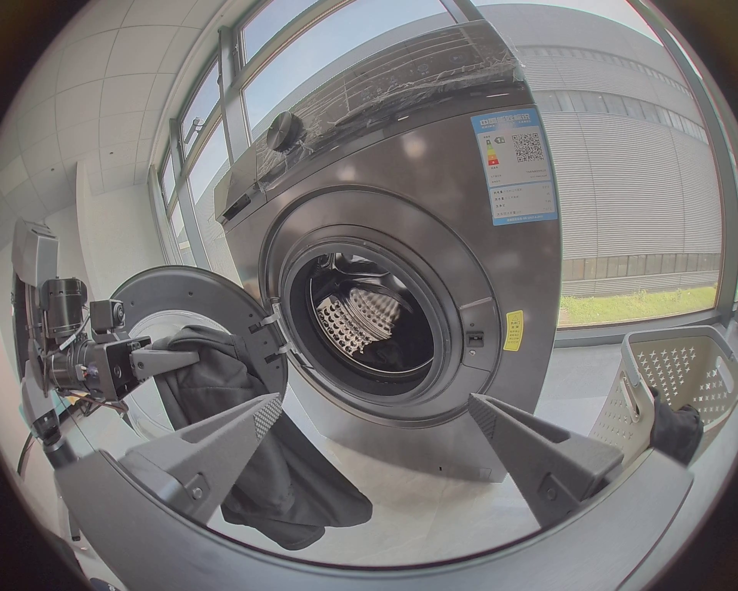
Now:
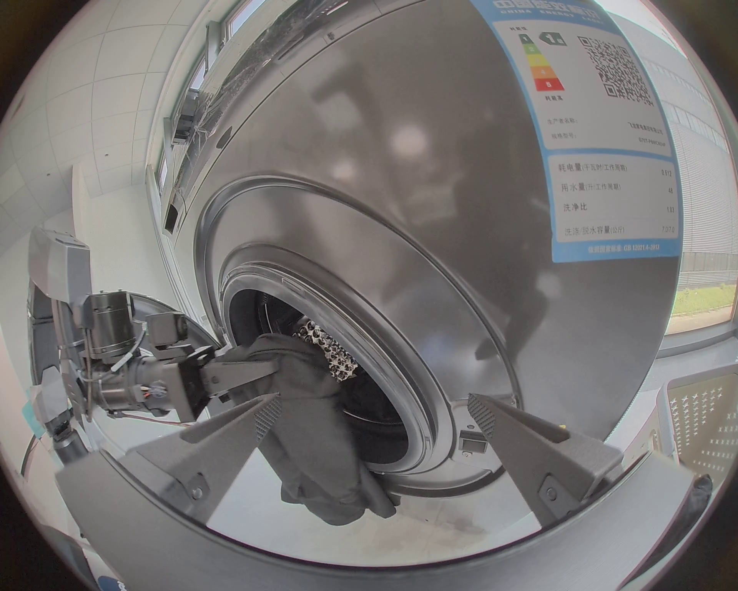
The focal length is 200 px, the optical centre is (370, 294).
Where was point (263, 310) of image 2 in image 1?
[308, 283]
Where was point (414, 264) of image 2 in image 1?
[441, 230]
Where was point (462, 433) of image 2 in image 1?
[468, 333]
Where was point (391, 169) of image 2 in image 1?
[433, 193]
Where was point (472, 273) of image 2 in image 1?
[464, 232]
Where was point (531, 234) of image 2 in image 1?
[484, 216]
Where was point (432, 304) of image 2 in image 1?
[448, 248]
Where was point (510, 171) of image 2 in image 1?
[476, 195]
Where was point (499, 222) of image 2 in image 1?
[473, 213]
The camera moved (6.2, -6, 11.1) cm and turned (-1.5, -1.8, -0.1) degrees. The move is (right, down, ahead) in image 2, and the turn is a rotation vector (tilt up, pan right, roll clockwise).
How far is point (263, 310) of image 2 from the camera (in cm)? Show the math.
In image 1: (308, 283)
Lens distortion: too large to triangulate
Depth by eye ≈ 30.5 cm
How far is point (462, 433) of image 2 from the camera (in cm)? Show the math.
In image 1: (468, 333)
Lens distortion: too large to triangulate
Depth by eye ≈ 12.1 cm
